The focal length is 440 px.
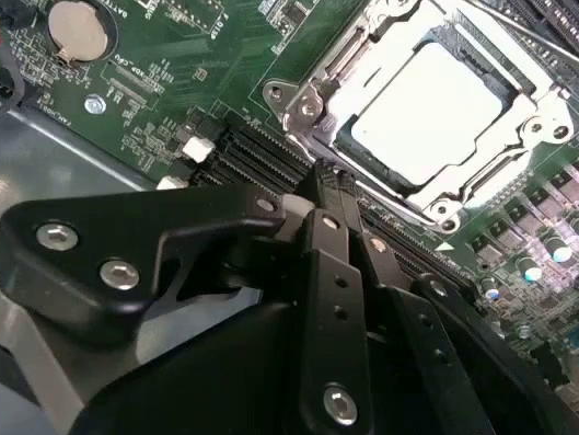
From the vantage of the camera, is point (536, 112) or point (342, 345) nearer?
point (342, 345)

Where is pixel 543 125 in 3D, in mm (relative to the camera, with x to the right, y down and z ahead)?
(92, -33, 155)

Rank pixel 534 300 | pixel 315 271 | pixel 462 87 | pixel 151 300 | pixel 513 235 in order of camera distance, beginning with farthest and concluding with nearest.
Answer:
pixel 534 300 → pixel 513 235 → pixel 462 87 → pixel 315 271 → pixel 151 300

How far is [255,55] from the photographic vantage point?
0.504ft

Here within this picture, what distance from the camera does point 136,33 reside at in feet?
0.50

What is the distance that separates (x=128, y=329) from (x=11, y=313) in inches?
0.77

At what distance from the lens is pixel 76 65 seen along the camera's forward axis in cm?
15.6

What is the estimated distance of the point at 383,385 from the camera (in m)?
0.08

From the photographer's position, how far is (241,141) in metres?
0.17

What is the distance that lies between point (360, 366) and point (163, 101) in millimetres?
130

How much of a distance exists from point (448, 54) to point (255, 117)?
7.2cm

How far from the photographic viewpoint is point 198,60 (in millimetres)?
156

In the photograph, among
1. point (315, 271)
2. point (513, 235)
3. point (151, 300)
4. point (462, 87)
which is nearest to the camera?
point (151, 300)

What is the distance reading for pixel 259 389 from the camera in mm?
68

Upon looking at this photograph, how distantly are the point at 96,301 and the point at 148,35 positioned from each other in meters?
0.12

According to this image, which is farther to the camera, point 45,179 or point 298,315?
point 45,179

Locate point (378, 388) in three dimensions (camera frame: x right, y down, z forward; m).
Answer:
(0.016, 0.031, 0.078)

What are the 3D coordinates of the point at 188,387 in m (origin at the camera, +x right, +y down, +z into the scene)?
(-0.014, 0.024, 0.063)

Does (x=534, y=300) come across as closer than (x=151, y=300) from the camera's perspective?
No

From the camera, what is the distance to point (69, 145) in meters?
0.17

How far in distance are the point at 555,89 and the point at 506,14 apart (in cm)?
3.3

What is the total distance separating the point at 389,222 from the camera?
190 mm

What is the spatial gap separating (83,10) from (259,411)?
14.0 cm
